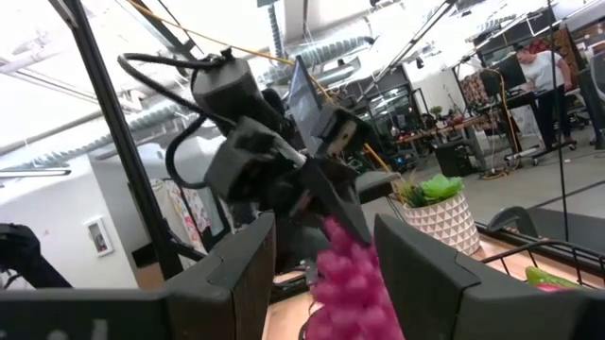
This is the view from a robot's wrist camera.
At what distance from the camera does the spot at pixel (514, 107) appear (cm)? about 399.1cm
